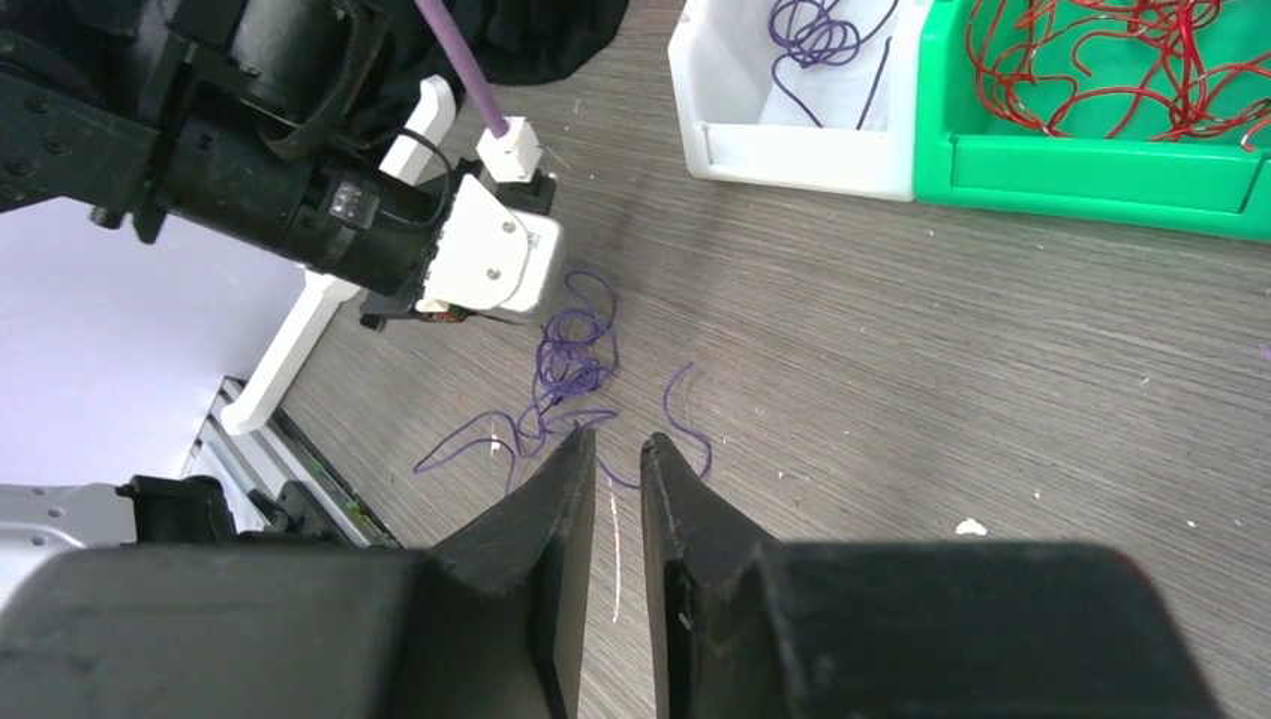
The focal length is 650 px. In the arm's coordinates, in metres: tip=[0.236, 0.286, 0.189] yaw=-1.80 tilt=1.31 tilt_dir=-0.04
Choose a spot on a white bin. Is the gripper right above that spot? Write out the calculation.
White bin: pixel (756, 143)
Spot straight below the gripper: (850, 529)
Offset right in the image ≈ -0.007 m
Offset up in the image ≈ 0.178 m
Image right, in the arm's axes = (cos(yaw), sin(yaw)) = (cos(-1.80), sin(-1.80)) = (-0.227, -0.974)
Image up, in the arm's axes = (-sin(yaw), cos(yaw)) = (0.974, -0.227)
Move = offset right × image right + offset up × image up = -0.007 × (-0.227, -0.974) + 0.178 × (0.974, -0.227) = (0.175, -0.034) m
Target = tip + move = (0.236, 0.286) + (0.175, -0.034) = (0.411, 0.252) m
Distance to move = √(0.175² + (-0.034)²) = 0.178 m
Lined up (within 0.02 m)? 0.178 ≥ 0.02, so no
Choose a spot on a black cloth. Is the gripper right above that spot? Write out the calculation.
Black cloth: pixel (531, 38)
Spot straight below the gripper: (850, 529)
Offset right in the image ≈ -0.168 m
Offset up in the image ≈ 0.354 m
Image right, in the arm's axes = (cos(yaw), sin(yaw)) = (cos(-1.80), sin(-1.80)) = (-0.227, -0.974)
Image up, in the arm's axes = (-sin(yaw), cos(yaw)) = (0.974, -0.227)
Move = offset right × image right + offset up × image up = -0.168 × (-0.227, -0.974) + 0.354 × (0.974, -0.227) = (0.383, 0.083) m
Target = tip + move = (0.236, 0.286) + (0.383, 0.083) = (0.619, 0.369) m
Distance to move = √(0.383² + 0.083²) = 0.392 m
Lined up (within 0.02 m)? 0.392 ≥ 0.02, so no
